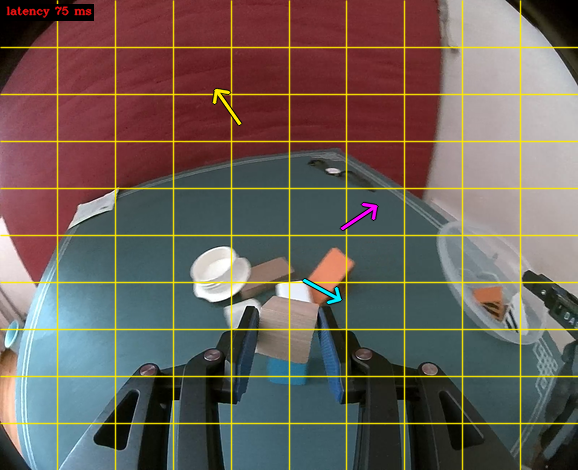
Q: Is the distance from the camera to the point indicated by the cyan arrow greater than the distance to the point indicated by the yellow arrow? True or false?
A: false
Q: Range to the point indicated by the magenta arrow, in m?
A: 0.364 m
